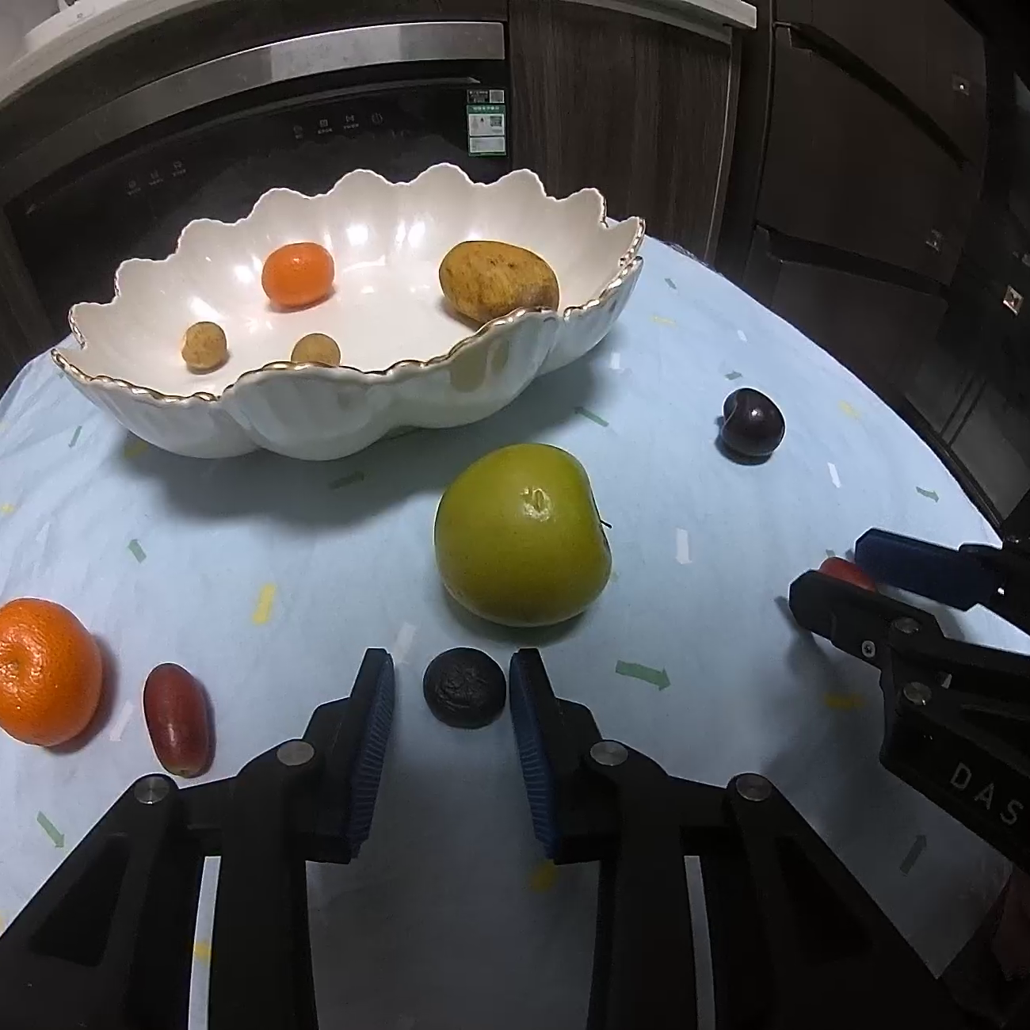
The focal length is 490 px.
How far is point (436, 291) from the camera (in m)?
0.259
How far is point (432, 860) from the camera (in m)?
0.097
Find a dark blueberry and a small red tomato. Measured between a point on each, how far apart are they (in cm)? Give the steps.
Dark blueberry: at (463, 684), depth ≈ 11.7 cm
Small red tomato: at (295, 269), depth ≈ 23.9 cm
Offset in the image plane ≈ 21.2 cm
Depth offset = 23.9 - 11.7 = 12.2 cm
Straight-line distance = sqrt(offset in the image plane^2 + depth offset^2) = sqrt(21.2^2 + 12.2^2) = 24.5 cm
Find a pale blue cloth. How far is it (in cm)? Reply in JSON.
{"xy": [163, 552], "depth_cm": 16.0}
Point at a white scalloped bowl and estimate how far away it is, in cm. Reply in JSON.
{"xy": [414, 366], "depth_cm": 12.0}
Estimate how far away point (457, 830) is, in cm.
10.2
